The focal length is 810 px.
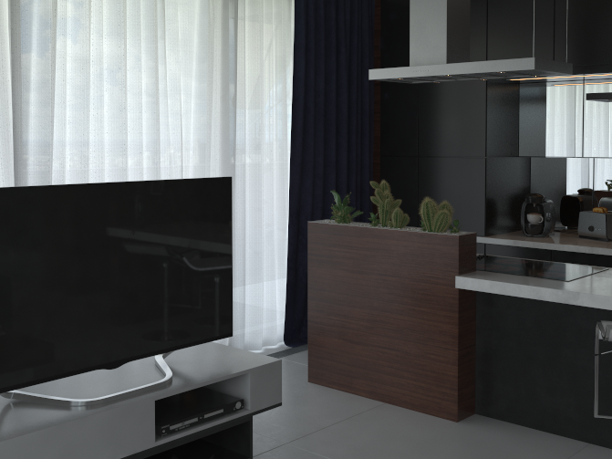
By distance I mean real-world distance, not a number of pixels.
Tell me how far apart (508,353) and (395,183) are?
2.28 m

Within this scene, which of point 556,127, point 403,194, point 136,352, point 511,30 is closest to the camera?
point 136,352

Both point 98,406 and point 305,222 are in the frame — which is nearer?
point 98,406

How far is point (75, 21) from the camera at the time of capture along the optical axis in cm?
437

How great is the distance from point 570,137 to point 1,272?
4245 millimetres

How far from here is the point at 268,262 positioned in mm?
5623

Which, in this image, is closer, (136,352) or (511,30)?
(136,352)

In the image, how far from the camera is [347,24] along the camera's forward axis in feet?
19.5

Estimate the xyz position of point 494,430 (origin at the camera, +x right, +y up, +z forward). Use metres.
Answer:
(0.94, -1.00, 4.10)

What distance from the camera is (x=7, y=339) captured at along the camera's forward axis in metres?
2.79

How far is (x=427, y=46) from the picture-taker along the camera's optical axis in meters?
4.50

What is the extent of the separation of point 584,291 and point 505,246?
6.37 ft

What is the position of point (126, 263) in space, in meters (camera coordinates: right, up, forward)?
(-0.69, -0.13, 3.13)

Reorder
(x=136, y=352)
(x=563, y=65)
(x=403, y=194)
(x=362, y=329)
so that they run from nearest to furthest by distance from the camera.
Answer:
(x=136, y=352), (x=563, y=65), (x=362, y=329), (x=403, y=194)

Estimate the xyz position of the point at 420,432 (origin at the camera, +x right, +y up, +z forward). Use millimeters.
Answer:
(566, -1001, 4075)

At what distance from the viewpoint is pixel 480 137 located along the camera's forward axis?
567 centimetres

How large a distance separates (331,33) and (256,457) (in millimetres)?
3239

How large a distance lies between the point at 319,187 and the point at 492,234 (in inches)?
50.7

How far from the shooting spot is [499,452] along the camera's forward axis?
382 centimetres

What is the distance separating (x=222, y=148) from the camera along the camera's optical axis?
5242 mm

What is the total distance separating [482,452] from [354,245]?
1317 millimetres

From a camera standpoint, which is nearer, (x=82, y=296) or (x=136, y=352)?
(x=82, y=296)

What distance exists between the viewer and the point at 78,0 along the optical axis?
14.2 feet
